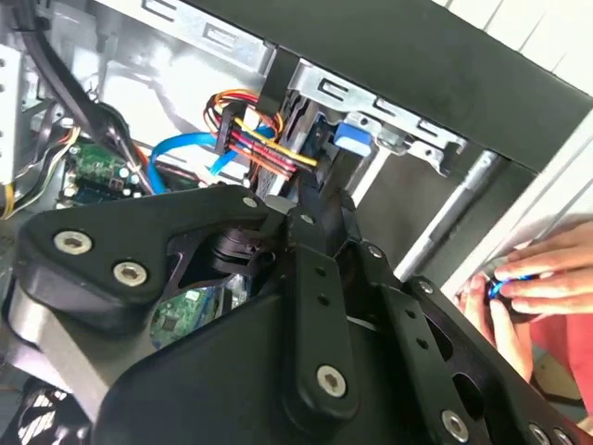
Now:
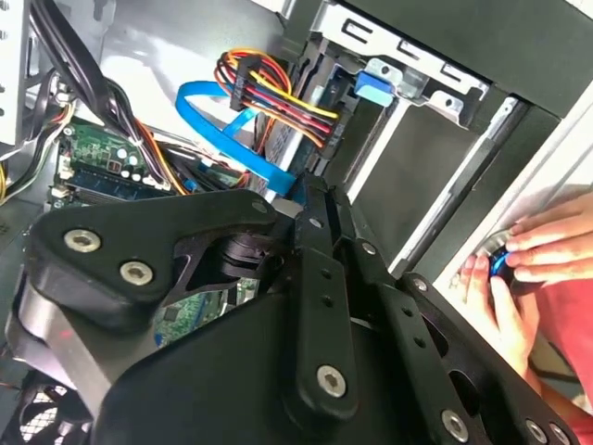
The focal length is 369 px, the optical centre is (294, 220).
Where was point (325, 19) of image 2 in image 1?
[302, 78]
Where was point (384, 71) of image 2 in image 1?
[362, 123]
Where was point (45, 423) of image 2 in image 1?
[44, 426]
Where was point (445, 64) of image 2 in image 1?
[421, 120]
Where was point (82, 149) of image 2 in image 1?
[87, 167]
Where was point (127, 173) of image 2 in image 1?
[128, 191]
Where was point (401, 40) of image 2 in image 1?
[377, 98]
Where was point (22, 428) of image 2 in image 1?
[21, 431]
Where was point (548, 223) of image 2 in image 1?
[544, 253]
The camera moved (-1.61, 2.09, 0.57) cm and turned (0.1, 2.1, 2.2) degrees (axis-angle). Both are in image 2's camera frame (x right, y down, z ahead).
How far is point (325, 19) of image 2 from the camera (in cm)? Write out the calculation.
In image 1: (302, 78)
Lens distortion: small
Corrected for the turn = (302, 78) rotated by (-0.1, -2.1, -2.2) degrees = (283, 79)
Shift in y = 79 - 19 = 60 px
Pixels from centre = 79 - 220 = -141 px
Depth = (focal length * move down - pixels from centre * move ahead) / shift = (369 * 2.09 - (-141) * 0.57) / 60 = (771.21 - (-80.37)) / 60 = 851.58 / 60 = 14.2 cm
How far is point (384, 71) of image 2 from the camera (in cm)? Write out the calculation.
In image 1: (362, 123)
Lens distortion: small
Corrected for the turn = (362, 123) rotated by (-0.1, -2.1, -2.2) degrees = (344, 122)
Shift in y = 122 - 71 = 51 px
Pixels from centre = 122 - 220 = -98 px
Depth = (focal length * move down - pixels from centre * move ahead) / shift = (369 * 2.09 - (-98) * 0.57) / 51 = (771.21 - (-55.86)) / 51 = 827.07 / 51 = 16.2 cm
